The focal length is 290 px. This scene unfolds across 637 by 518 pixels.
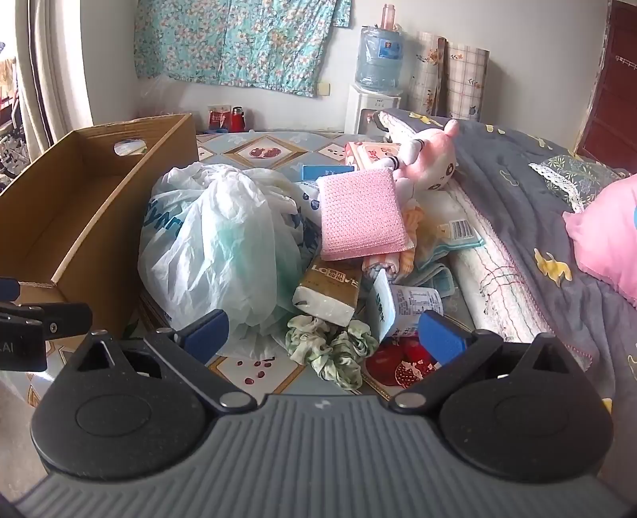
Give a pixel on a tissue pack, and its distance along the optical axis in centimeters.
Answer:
[331,291], 27.2 centimeters

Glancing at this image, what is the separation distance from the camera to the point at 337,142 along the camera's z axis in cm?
65.3

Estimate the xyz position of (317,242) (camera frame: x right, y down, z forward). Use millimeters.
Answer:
(-5, -1, 357)

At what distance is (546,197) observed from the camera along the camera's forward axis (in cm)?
49.5

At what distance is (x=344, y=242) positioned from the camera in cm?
30.9

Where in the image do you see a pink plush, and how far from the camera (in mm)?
(432, 159), 358 mm

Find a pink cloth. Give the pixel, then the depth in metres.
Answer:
(360, 213), 0.316 metres

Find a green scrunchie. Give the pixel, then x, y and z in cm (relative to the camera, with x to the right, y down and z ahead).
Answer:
[335,347], at (1.1, 9.4, 26.0)

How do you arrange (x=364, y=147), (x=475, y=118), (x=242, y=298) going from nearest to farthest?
(x=242, y=298) < (x=364, y=147) < (x=475, y=118)

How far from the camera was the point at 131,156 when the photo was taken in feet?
1.561

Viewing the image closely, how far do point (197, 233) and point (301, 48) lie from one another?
1774 mm

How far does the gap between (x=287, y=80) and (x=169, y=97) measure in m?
0.806

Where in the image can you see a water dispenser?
[376, 60]

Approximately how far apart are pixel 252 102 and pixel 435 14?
4.473 ft

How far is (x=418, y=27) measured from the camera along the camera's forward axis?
1460mm

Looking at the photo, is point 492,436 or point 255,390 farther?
point 255,390

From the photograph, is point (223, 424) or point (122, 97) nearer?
point (223, 424)

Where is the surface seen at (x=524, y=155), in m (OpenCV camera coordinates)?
(0.531, -0.232, 0.631)

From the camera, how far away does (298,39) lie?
4.987ft

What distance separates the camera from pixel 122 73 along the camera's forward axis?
4.315ft

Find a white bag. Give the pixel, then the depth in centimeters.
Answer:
(215, 247), 23.9 centimeters

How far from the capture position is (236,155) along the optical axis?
1.893ft

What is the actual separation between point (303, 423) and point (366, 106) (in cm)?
180.0
